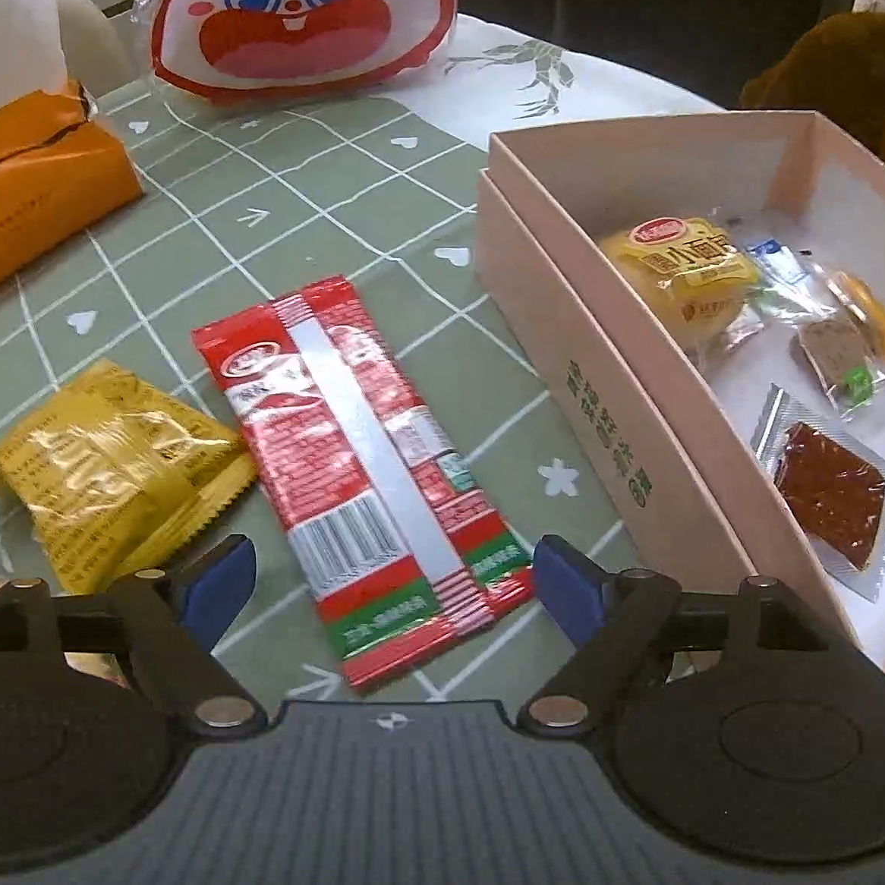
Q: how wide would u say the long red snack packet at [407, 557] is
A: I'd put it at 5.7 centimeters.
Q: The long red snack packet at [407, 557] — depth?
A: Close to 15.8 centimeters.
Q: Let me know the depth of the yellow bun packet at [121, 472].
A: About 16.0 centimeters from the camera.
